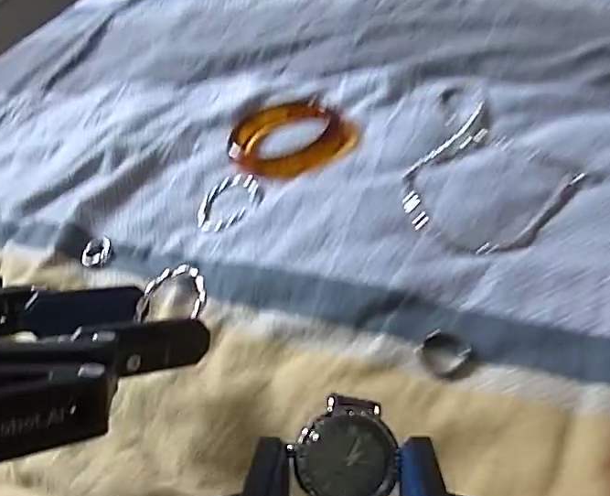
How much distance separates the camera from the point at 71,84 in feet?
1.924

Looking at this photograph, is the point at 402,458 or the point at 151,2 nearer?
the point at 402,458

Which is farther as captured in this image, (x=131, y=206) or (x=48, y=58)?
(x=48, y=58)

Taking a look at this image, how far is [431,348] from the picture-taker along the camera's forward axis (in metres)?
0.225

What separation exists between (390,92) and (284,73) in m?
0.103

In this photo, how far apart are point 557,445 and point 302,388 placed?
106 mm

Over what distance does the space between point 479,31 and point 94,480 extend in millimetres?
397

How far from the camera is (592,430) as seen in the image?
17.8 cm

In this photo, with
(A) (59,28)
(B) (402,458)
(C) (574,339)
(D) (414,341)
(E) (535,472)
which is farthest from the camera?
(A) (59,28)

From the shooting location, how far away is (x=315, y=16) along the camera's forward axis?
0.505 meters

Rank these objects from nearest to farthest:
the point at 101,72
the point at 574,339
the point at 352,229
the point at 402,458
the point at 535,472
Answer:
the point at 402,458 < the point at 535,472 < the point at 574,339 < the point at 352,229 < the point at 101,72

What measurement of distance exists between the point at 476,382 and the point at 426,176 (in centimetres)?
13.0

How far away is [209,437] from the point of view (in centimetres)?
22.2

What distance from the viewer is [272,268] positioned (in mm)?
284

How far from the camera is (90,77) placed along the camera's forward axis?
0.577 m

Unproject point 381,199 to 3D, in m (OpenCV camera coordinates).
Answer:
(0.040, -0.026, 0.296)

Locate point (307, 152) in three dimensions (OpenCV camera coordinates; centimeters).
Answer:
(0.1, -5.9, 34.6)

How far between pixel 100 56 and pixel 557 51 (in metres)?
0.510

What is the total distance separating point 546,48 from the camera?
36.5 cm

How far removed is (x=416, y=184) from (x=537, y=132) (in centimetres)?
8.2

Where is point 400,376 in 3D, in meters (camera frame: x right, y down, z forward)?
(0.038, 0.052, 0.220)

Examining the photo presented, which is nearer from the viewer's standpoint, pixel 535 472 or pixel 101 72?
pixel 535 472

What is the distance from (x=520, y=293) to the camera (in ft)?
0.759
